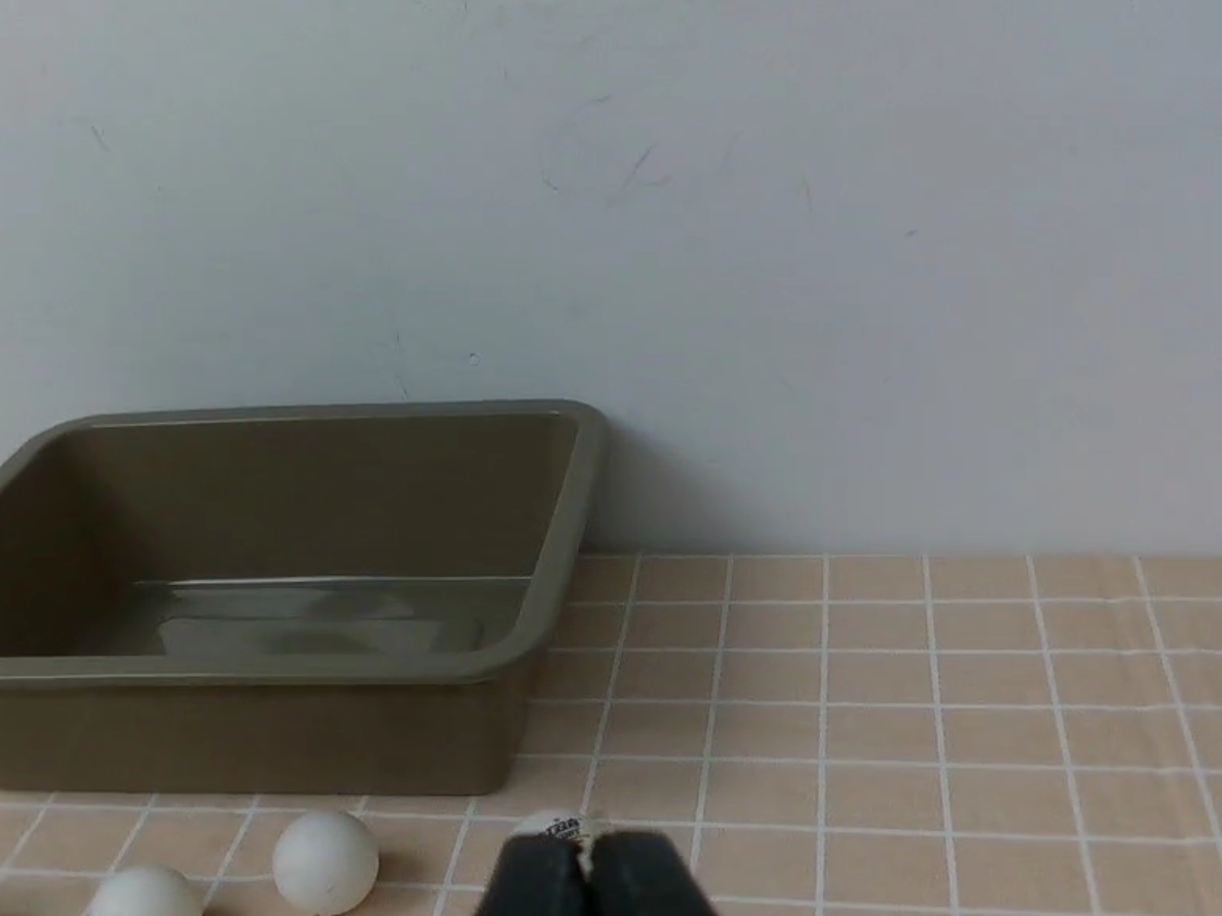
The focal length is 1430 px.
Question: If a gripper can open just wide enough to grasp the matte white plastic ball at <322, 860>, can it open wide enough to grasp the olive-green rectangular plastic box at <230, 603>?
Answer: no

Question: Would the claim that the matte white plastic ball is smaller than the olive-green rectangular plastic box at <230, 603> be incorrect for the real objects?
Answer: no

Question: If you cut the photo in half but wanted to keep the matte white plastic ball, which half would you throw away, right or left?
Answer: right

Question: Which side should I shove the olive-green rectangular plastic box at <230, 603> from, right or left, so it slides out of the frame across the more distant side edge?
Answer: left

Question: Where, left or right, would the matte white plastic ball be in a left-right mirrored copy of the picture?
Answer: right

